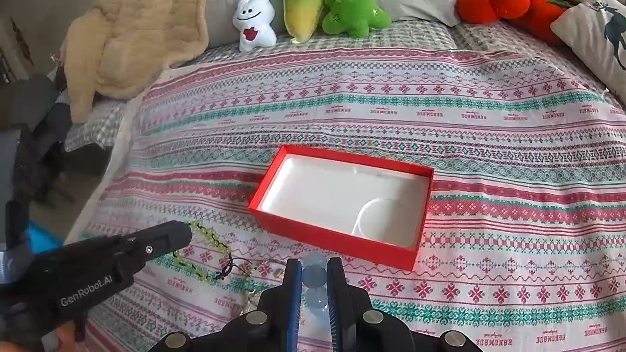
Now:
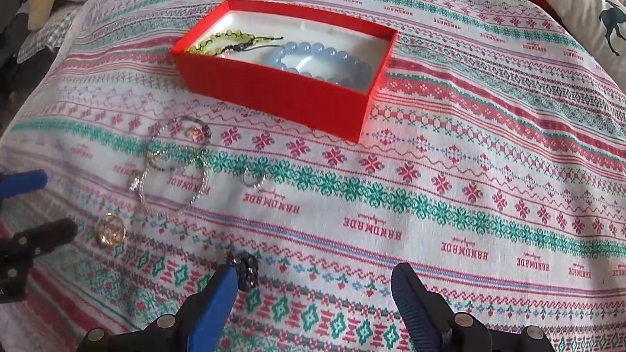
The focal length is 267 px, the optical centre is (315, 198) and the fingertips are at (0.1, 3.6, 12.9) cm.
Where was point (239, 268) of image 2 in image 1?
out of view
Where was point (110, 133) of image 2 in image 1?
[204, 270]
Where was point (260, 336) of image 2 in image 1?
out of view
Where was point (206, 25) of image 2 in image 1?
[271, 174]
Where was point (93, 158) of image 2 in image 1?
[193, 291]
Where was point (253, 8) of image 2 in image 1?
[308, 153]
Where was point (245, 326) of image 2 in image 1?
out of view
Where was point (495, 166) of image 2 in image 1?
[520, 265]
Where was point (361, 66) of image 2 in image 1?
[409, 213]
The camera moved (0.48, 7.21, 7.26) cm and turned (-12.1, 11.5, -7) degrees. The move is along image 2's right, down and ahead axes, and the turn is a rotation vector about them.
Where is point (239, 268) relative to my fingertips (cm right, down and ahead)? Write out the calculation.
Same point in image 1: out of view, so can't triangulate
Estimated depth ≈ 15.7 cm
Right of the camera ≈ -4.7 cm
Down from the camera ≈ 4.4 cm
From the fingertips = (right, down, depth) - fingertips = (-4.7, 4.4, 15.7) - (0.1, 3.6, 12.9) = (-4.8, 0.8, 2.8) cm
Is that point where the fingertips would close? no
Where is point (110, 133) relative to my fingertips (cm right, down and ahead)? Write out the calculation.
Same point in image 1: (204, 270)
Lens distortion: too large to triangulate
Estimated depth ≈ 20.8 cm
Right of the camera ≈ -20.9 cm
Down from the camera ≈ -6.7 cm
From the fingertips = (right, down, depth) - fingertips = (-20.9, -6.7, 20.8) - (0.1, 3.6, 12.9) = (-21.0, -10.3, 7.9) cm
Is that point where the fingertips would close? no
